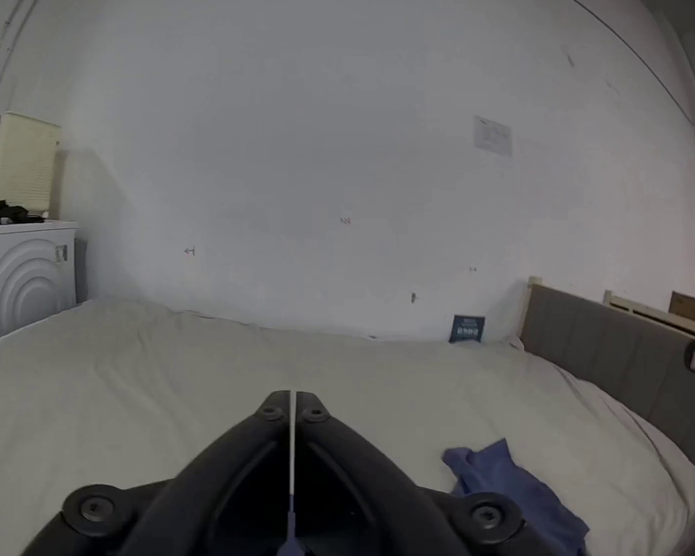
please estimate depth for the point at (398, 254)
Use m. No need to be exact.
1.17 metres

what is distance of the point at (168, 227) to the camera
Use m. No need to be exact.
1.04 metres

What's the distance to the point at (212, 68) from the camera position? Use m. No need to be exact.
0.94 metres

